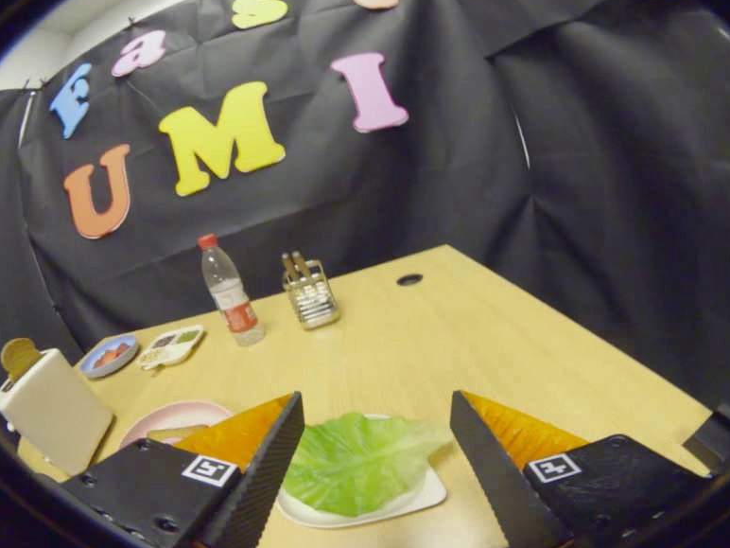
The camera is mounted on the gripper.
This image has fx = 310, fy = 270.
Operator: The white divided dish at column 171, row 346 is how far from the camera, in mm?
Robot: 558 millimetres
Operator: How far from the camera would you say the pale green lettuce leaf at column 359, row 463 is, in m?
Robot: 0.203 metres
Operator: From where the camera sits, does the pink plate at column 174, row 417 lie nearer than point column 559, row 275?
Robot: yes
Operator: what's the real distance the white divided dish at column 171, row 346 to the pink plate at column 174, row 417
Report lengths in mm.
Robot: 306 millimetres
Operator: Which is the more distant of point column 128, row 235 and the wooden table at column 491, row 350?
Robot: point column 128, row 235
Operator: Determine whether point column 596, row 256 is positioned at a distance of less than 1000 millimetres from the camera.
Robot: yes
